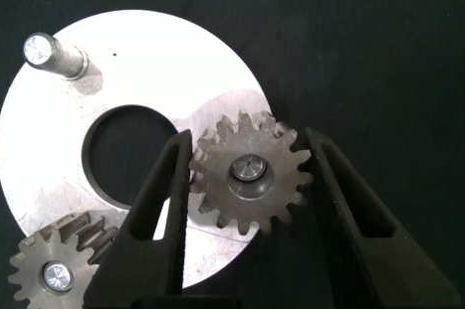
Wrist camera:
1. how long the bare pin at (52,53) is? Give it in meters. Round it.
0.03 meters
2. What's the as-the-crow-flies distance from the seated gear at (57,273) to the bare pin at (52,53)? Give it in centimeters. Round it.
9 centimeters
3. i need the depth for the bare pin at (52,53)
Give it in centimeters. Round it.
13 centimeters
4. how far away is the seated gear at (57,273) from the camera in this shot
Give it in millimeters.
137 millimeters
